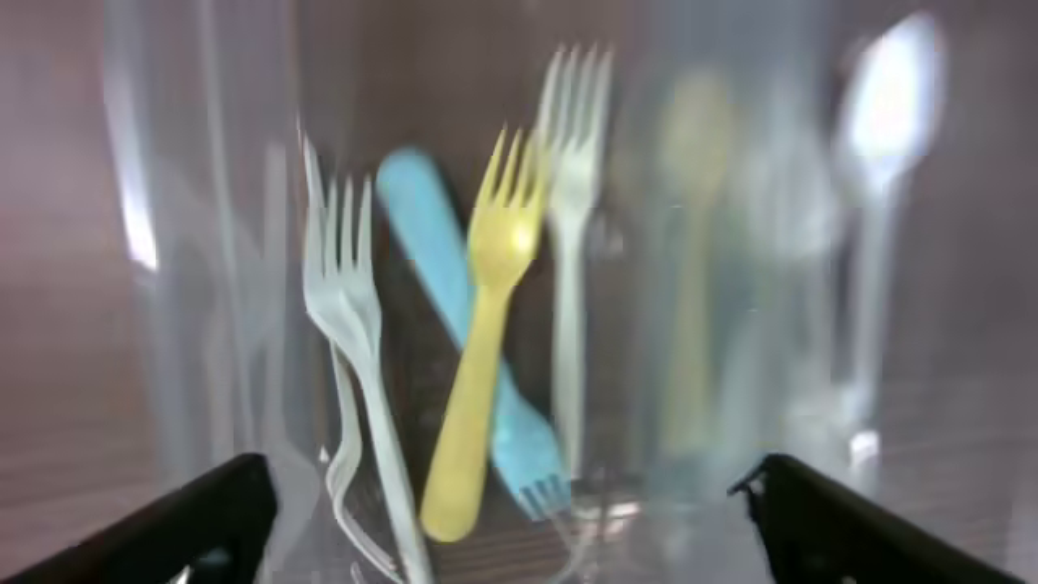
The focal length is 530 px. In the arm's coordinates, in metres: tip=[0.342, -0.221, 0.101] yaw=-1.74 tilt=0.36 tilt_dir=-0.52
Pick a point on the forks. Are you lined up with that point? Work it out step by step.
Forks: at (482, 357)
Where the gripper would land: (481, 350)
Offset right in the image ≈ 0.001 m
Offset up in the image ≈ -0.003 m
Image right, in the arm's axes = (cos(yaw), sin(yaw)) = (cos(-1.74), sin(-1.74)) = (-0.168, -0.986)
Image up, in the arm's axes = (-sin(yaw), cos(yaw)) = (0.986, -0.168)
Move = offset right · image right + offset up · image up = 0.001 · (-0.168, -0.986) + (-0.003) · (0.986, -0.168) = (-0.003, 0.000) m
Goal = tip + move = (0.342, -0.221) + (-0.003, 0.000) = (0.339, -0.221) m
Length of the move = √((-0.003)² + 0.000²) = 0.003 m
Lined up (within 0.02 m)? 0.003 < 0.02, so yes
